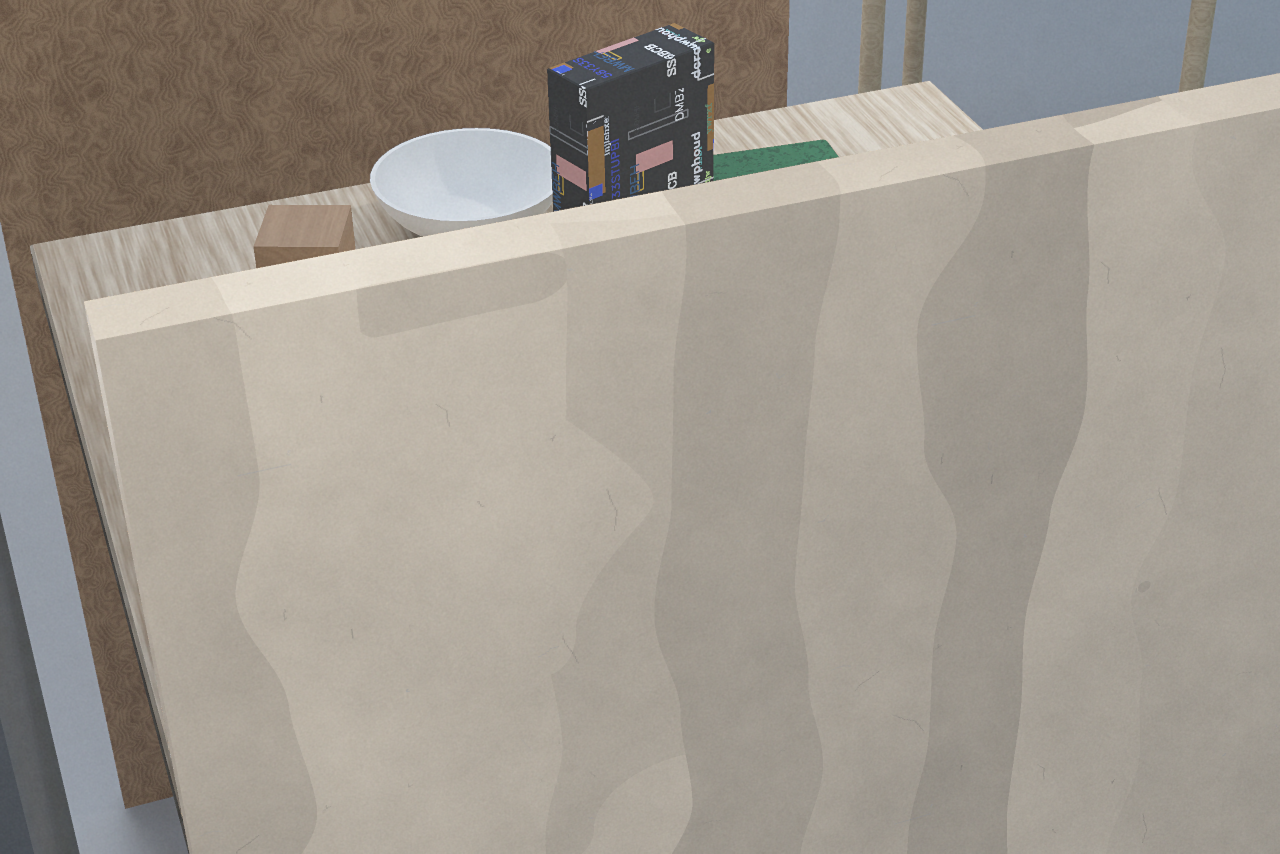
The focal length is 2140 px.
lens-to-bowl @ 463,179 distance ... 1.40 metres
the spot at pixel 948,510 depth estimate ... 0.68 metres
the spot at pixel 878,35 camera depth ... 2.57 metres
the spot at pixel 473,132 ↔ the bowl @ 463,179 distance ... 0.03 metres
